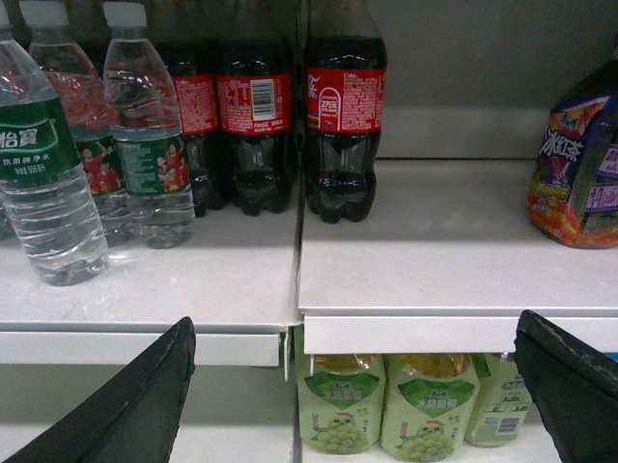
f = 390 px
Query: If I'm looking through this camera, how far away is the purple drink pack @ (579, 169)? Round it. Say it as you would aloud.
Result: Thirty-six centimetres.
Query: At what distance from the camera does pixel (455, 281) appear? Round it. Say it as you would aloud.
Result: Thirty-four centimetres.
Query: Compute the depth of pixel (154, 139) in camera coordinates. Round it. Say it as you would aloud.
Result: Thirty-five centimetres.
Query: What depth would a depth sensor at the camera report for pixel (196, 299)? Round it. Say it as you would aloud.
Result: Thirty-four centimetres.
Query: If I'm looking through this camera, how far away is pixel (478, 198)? Round it. Say it as you would aloud.
Result: Fifty centimetres.
